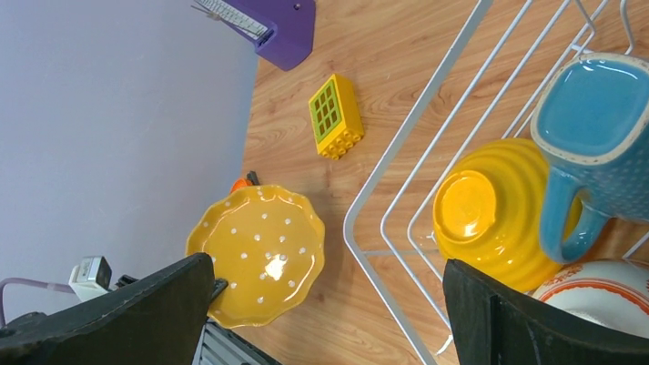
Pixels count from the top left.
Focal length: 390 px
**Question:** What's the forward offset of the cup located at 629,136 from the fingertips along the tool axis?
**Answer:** Something like 49 mm.

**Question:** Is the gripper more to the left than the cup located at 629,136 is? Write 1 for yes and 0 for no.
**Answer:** 1

